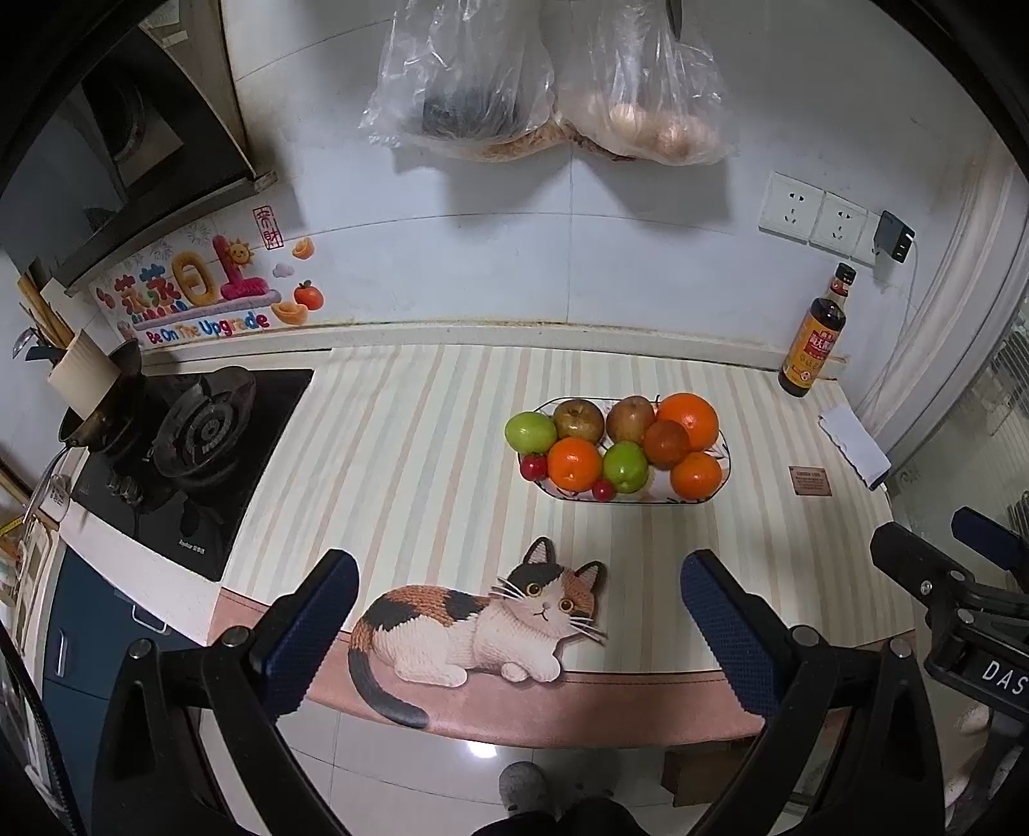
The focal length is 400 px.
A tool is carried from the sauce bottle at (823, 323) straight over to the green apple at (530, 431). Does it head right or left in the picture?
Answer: left
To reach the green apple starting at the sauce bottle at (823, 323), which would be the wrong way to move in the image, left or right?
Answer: right
